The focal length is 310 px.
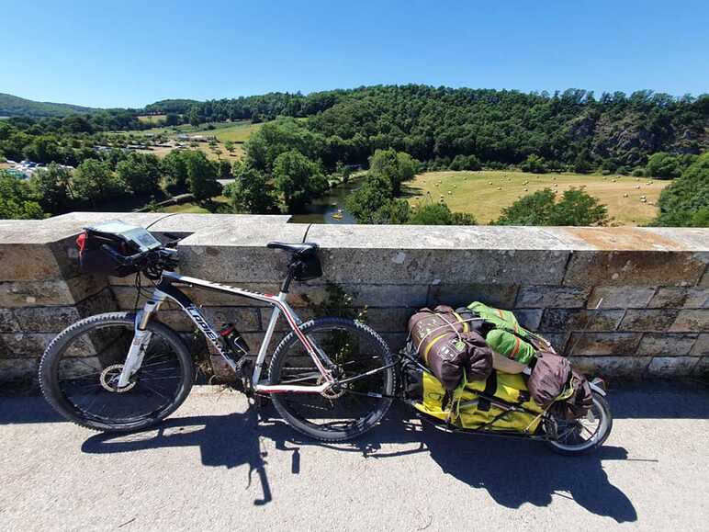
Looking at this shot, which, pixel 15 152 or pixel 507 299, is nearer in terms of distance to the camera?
pixel 507 299

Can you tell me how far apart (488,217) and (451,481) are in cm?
5418

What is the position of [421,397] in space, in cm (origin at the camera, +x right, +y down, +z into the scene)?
(54, 106, 250)

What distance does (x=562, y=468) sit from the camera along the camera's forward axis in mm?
2188

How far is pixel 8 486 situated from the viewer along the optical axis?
6.39 ft

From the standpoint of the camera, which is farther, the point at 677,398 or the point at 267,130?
the point at 267,130

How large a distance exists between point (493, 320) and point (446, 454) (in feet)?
3.45

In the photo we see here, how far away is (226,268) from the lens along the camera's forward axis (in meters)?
2.29

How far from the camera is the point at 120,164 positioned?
5644 centimetres

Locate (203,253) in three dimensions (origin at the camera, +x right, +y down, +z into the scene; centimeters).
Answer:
(-109, -9, 223)

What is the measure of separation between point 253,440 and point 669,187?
226 feet

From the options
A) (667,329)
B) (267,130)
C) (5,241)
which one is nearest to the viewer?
(5,241)

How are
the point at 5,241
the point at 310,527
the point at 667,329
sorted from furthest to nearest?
the point at 667,329
the point at 5,241
the point at 310,527

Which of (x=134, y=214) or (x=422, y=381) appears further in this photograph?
(x=134, y=214)

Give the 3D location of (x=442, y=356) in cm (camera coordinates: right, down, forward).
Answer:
(53, 55, 185)

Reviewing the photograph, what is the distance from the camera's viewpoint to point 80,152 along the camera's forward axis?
71750mm

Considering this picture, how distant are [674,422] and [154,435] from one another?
4179 millimetres

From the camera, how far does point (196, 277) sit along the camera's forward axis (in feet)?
7.56

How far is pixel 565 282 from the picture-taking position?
8.02ft

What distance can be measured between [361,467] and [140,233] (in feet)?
7.23

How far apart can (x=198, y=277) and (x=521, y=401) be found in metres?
2.42

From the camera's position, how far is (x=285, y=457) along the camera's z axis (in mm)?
2199

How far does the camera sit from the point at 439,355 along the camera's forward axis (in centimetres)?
188
